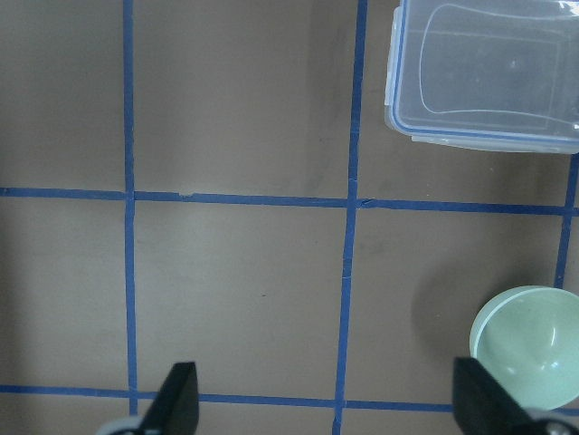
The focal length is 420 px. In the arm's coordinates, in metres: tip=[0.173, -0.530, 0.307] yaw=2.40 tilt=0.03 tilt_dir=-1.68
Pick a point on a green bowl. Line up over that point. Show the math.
Green bowl: at (526, 331)
Where the gripper would land: (308, 245)
Gap right in the image ~ 0.245 m
Gap up in the image ~ -0.105 m
Image right, in the arm's axes = (cos(yaw), sin(yaw)) = (cos(2.40), sin(2.40)) = (-0.737, 0.675)
Image up, in the arm's axes = (-sin(yaw), cos(yaw)) = (-0.675, -0.737)
Move = gap right * image right + gap up * image up = 0.245 * (-0.737, 0.675) + (-0.105) * (-0.675, -0.737) = (-0.110, 0.243) m
Target = tip + move = (0.173, -0.530) + (-0.110, 0.243) = (0.063, -0.287) m
Length of the move = sqrt((-0.110)**2 + 0.243**2) = 0.267 m
Lined up before moving (within 0.02 m)? 0.267 >= 0.02, so no
